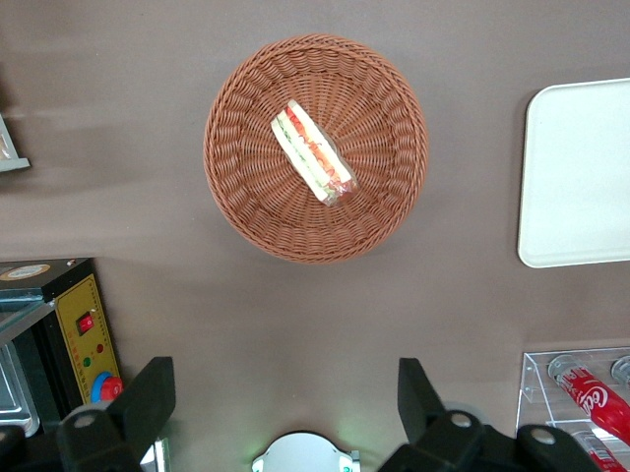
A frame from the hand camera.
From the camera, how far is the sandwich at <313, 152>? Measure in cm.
45.7 centimeters.
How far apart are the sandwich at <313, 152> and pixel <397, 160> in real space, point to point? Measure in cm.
14.0 centimeters.
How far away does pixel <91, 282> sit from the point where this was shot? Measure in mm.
591 millimeters.
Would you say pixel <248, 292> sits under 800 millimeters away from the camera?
Yes.
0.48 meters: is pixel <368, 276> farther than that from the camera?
Yes.
